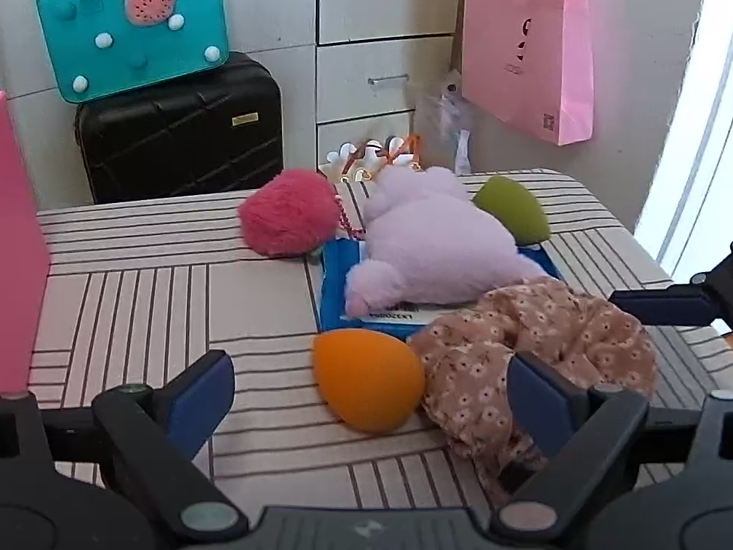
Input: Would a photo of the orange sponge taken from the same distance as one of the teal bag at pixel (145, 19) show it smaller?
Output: yes
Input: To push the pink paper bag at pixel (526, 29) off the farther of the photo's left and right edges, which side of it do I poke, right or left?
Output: right
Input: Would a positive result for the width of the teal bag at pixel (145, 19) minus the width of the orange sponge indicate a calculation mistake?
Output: no
